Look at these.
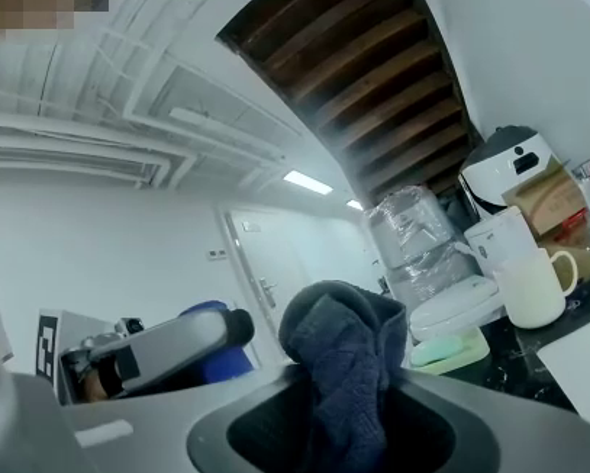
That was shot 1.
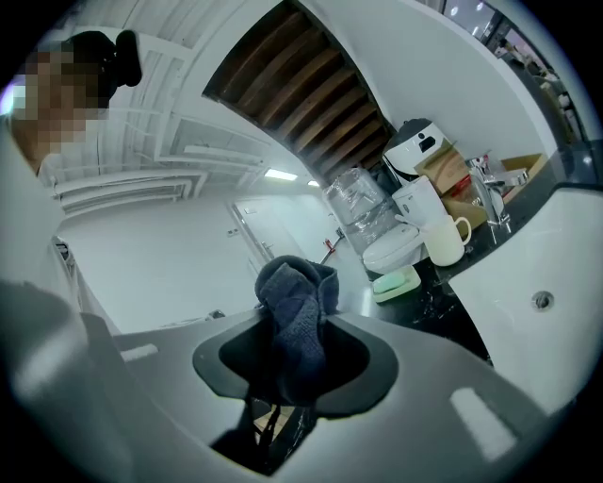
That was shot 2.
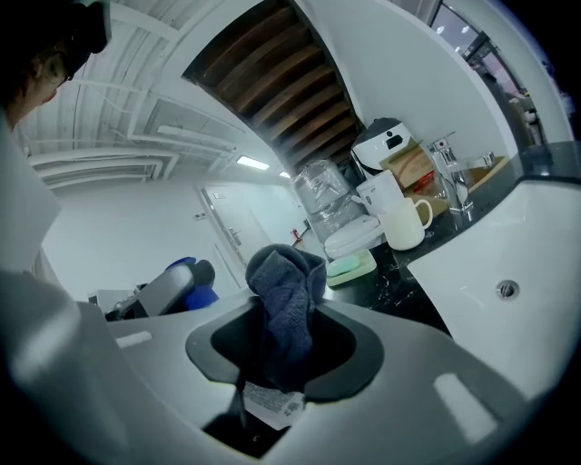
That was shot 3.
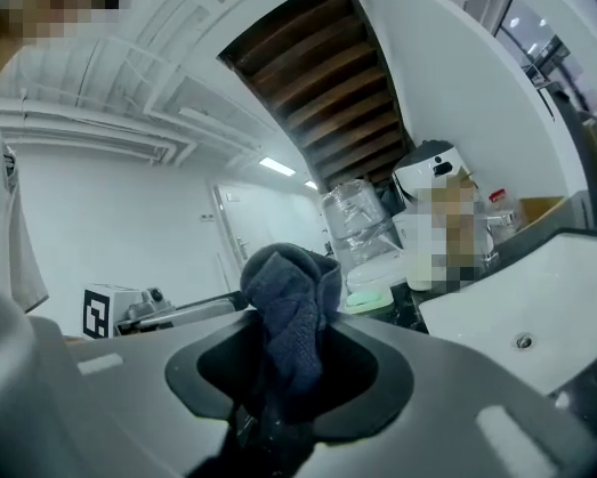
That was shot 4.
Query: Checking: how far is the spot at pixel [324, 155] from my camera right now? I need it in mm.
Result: approx. 1983 mm
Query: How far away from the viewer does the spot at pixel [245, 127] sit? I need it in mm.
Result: approx. 2088 mm
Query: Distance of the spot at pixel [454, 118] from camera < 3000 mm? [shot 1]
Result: yes
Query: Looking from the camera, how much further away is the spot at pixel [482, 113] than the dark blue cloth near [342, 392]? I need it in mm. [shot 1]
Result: approx. 1277 mm
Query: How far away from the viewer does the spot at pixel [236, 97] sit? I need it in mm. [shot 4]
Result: approx. 1367 mm
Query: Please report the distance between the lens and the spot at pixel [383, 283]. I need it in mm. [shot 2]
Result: approx. 329 mm
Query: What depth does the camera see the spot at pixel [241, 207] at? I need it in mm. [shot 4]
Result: approx. 2622 mm
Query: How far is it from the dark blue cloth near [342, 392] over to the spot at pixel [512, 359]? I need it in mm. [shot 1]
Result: approx. 250 mm
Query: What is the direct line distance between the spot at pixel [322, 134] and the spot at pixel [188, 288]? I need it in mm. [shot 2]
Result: approx. 2504 mm
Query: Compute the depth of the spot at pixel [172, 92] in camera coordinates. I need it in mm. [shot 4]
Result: approx. 1002 mm
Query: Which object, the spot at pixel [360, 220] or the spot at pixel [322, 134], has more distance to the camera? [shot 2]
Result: the spot at pixel [322, 134]
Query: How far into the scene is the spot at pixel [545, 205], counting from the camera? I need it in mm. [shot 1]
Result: approx. 541 mm
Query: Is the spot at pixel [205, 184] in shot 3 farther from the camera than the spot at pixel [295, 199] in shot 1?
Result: no
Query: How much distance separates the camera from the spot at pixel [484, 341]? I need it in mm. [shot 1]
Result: approx. 205 mm
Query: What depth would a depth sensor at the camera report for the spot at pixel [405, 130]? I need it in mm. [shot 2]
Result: approx. 829 mm
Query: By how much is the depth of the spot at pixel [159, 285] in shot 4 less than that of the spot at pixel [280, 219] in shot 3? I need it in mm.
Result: 2484 mm
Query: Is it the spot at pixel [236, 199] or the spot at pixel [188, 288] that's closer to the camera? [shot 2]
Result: the spot at pixel [188, 288]
